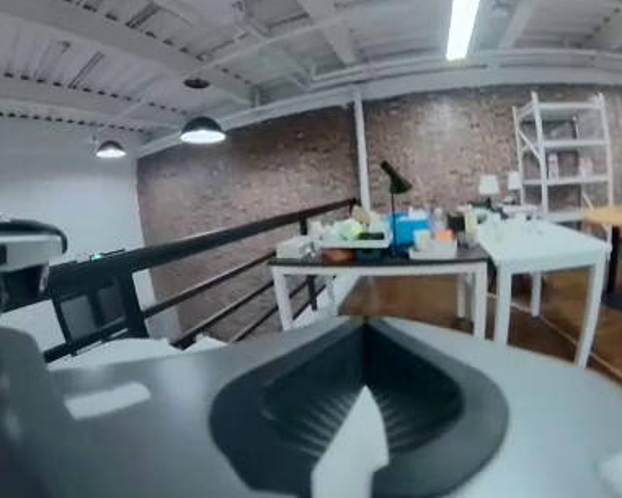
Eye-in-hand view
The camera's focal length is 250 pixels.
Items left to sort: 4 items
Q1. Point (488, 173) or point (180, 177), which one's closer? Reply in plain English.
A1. Point (488, 173) is closer.

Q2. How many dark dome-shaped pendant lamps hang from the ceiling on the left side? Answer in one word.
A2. Two

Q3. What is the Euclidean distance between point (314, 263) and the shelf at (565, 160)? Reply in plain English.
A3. About 339cm apart.

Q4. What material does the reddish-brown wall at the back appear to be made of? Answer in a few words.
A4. Brick

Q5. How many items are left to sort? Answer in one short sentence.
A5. There are 4 items left to sort.

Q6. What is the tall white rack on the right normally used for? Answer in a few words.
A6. Storing things

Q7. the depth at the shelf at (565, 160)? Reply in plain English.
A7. It's roughly 191cm from the lens.

